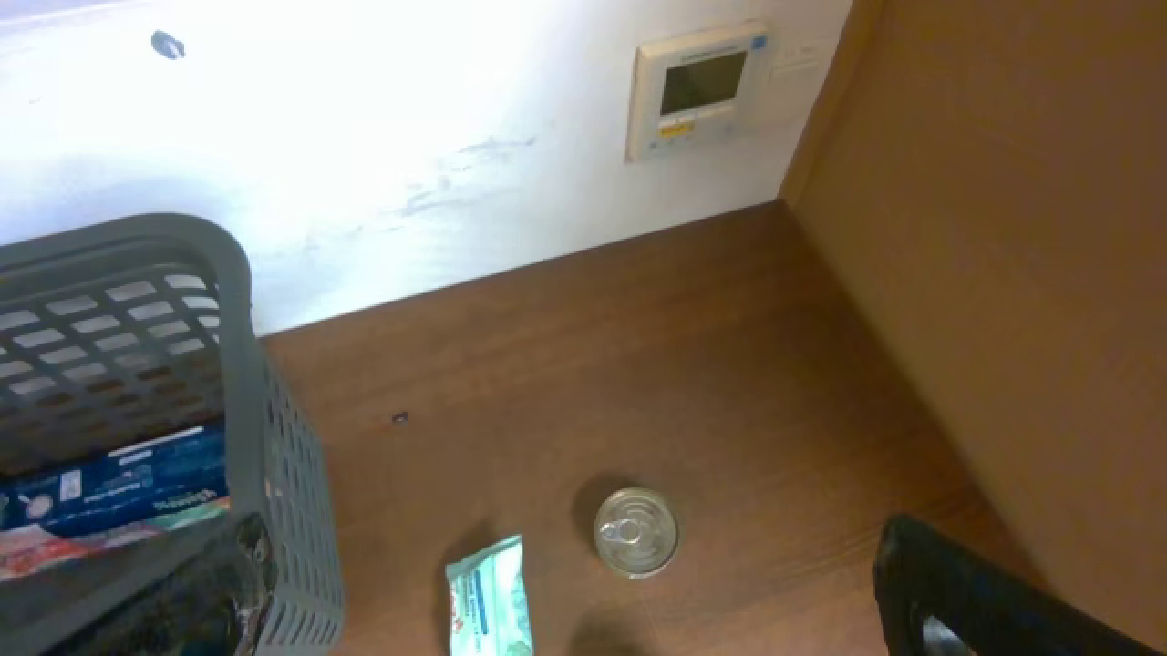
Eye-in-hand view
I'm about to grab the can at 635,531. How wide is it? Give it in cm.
7.4 cm.
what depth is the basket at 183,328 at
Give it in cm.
44.0 cm.
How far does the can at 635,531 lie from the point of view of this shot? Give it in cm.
52.3 cm.
